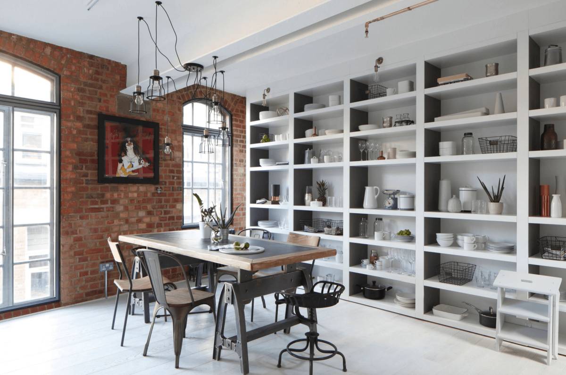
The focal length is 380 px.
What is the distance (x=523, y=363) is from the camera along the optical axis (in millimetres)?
2943

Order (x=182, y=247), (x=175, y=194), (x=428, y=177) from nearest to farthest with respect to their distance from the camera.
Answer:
(x=182, y=247), (x=428, y=177), (x=175, y=194)

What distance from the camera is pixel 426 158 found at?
3.92 meters

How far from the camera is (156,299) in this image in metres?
3.02

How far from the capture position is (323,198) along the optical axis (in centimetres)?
518

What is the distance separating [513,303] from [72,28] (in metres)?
4.94

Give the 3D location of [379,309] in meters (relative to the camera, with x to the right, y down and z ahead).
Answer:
(1.09, 1.38, 4.27)

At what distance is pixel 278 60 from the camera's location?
467 centimetres

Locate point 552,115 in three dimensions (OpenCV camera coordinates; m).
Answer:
(2.29, -0.61, 3.21)

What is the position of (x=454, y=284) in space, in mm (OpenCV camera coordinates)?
(1695, 956, 3738)

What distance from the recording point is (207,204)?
5.90 meters

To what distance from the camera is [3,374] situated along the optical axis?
2740mm

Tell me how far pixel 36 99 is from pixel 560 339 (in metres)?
5.66

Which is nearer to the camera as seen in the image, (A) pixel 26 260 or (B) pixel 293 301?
(B) pixel 293 301

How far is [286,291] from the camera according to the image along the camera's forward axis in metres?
3.75

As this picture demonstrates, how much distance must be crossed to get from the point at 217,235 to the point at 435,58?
2.82 m

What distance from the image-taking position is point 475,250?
3668mm

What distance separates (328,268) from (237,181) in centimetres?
213

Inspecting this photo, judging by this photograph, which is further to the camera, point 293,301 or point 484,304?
point 484,304

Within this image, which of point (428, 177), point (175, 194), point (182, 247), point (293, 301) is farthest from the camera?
point (175, 194)

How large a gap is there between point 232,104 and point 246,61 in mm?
2340

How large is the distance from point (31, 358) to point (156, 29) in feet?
10.3

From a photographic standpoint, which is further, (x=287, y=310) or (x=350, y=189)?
(x=350, y=189)
